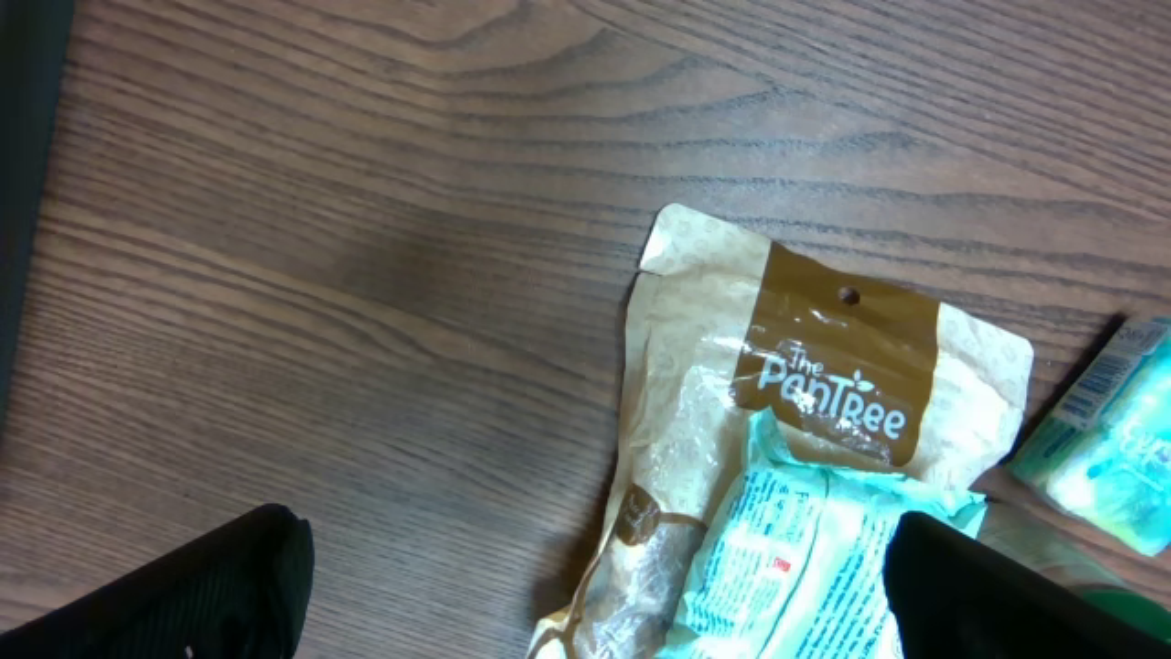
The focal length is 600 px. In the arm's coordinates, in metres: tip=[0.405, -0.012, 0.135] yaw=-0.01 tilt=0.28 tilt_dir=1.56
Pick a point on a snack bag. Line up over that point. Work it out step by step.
Snack bag: at (888, 378)
Going straight down, the gripper lands at: (585, 355)
Gap right in the image ~ 0.107 m
Gap up in the image ~ -0.001 m
Image right, in the arm's axes = (cos(yaw), sin(yaw)) = (cos(-0.01), sin(-0.01)) = (1.000, -0.010)
Image up, in the arm's axes = (-sin(yaw), cos(yaw)) = (0.010, 1.000)
Move = gap right * image right + gap up * image up = 0.107 * (1.000, -0.010) + (-0.001) * (0.010, 1.000) = (0.107, -0.002) m
Goal = tip + move = (0.405, -0.012) + (0.107, -0.002) = (0.512, -0.014) m
Length of the move = sqrt(0.107**2 + (-0.002)**2) = 0.107 m
Already lined up (within 0.02 m)? 0.107 >= 0.02, so no
